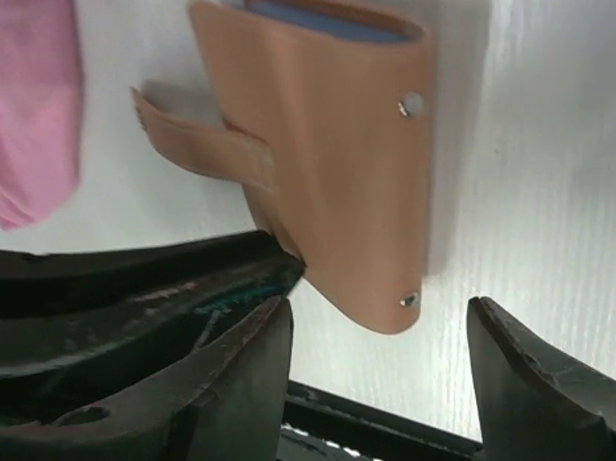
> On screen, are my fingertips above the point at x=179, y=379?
yes
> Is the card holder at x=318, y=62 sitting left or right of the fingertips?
left
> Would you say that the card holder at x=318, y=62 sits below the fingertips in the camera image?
no
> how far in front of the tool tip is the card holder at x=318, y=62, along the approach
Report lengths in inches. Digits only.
2
